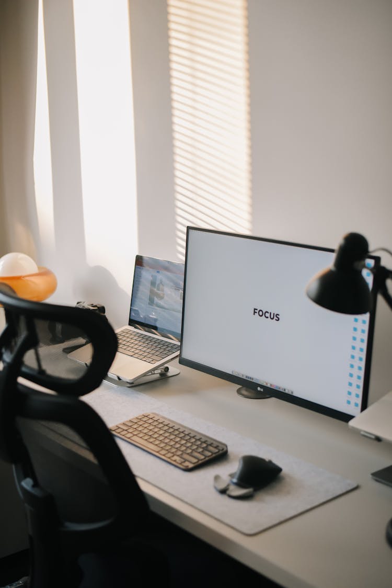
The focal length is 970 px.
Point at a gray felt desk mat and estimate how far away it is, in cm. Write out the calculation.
Pixel: (199, 483)
Edge pixels: (84, 398), (314, 506)
Span in the image = √((314 − 84)² + (506 − 398)²) = 254 px
Real span ≈ 55.8 cm
Depth = focal length × real span ÷ span in the image = 970 × 55.8 ÷ 254 = 213.1 cm
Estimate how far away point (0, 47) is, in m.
3.63
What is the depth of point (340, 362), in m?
2.32
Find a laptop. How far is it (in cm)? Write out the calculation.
Pixel: (148, 322)
Edge pixels: (124, 380), (171, 262)
Span in the image = √((171 − 124)² + (380 − 262)²) = 127 px
Real span ≈ 36.8 cm
Depth = focal length × real span ÷ span in the image = 970 × 36.8 ÷ 127 = 281.1 cm
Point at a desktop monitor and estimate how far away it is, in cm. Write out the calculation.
Pixel: (273, 322)
Edge pixels: (186, 255), (366, 396)
Span in the image = √((366 − 186)² + (396 − 255)²) = 229 px
Real span ≈ 57.3 cm
Depth = focal length × real span ÷ span in the image = 970 × 57.3 ÷ 229 = 242.7 cm
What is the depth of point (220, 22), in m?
2.67
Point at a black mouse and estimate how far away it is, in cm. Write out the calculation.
Pixel: (254, 472)
Edge pixels: (230, 475), (281, 468)
Span in the image = √((281 − 230)² + (475 − 468)²) = 51 px
Real span ≈ 11.2 cm
Depth = focal length × real span ÷ span in the image = 970 × 11.2 ÷ 51 = 213.0 cm
